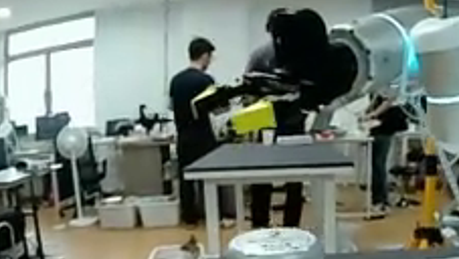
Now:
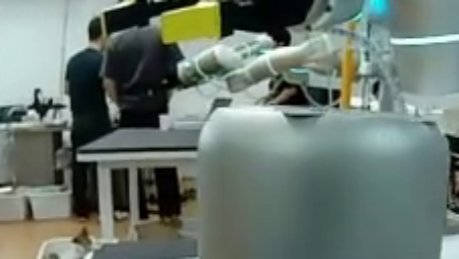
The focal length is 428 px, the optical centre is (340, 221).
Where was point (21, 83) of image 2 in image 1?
[125, 99]
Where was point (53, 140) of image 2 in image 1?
[161, 153]
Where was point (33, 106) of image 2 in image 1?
[139, 120]
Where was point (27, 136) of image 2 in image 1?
[134, 149]
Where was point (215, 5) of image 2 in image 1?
[269, 105]
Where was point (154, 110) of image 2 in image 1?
hidden
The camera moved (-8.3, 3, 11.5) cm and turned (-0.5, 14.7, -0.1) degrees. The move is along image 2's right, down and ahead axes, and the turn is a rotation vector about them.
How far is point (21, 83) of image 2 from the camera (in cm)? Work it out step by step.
Same point in image 1: (125, 99)
Lens distortion: too large to triangulate
Estimated depth: about 382.4 cm
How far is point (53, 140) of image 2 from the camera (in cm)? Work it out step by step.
Same point in image 1: (161, 153)
Lens distortion: too large to triangulate
Estimated depth: about 310.8 cm
